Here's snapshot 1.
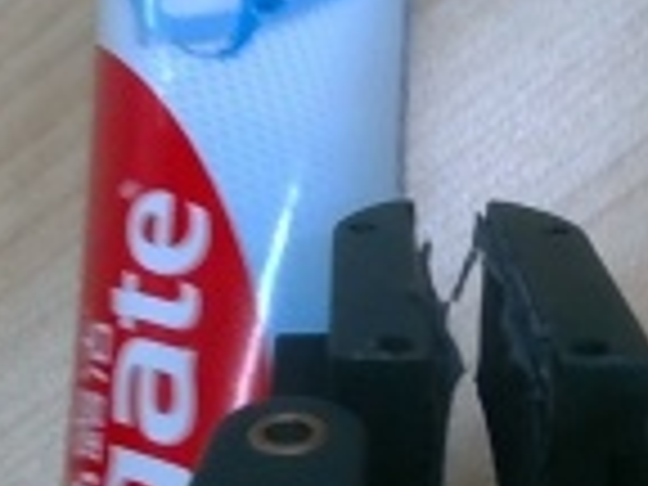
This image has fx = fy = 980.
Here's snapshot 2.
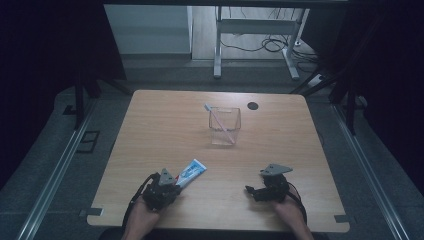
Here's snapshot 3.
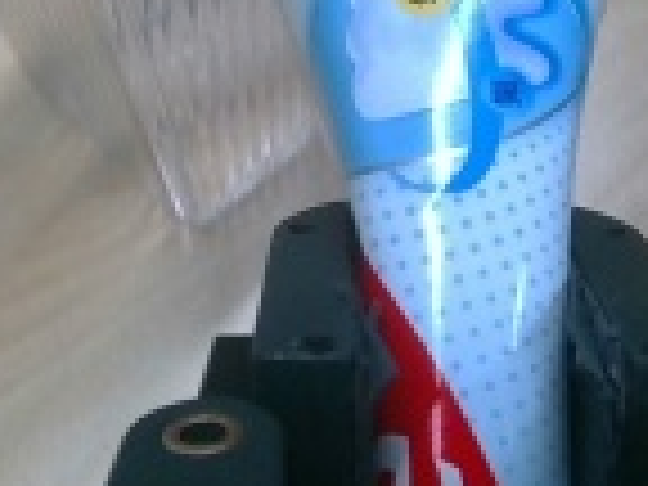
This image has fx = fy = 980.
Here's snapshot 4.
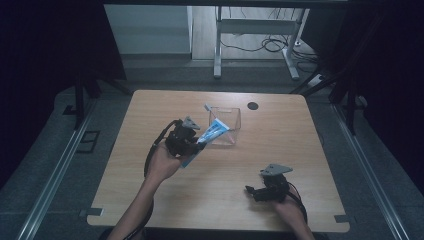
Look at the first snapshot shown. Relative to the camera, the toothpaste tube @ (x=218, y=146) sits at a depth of 0.123 m.
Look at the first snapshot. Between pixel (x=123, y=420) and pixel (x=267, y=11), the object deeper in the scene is pixel (x=267, y=11).
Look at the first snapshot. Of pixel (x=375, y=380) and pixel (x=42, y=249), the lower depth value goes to pixel (x=375, y=380).
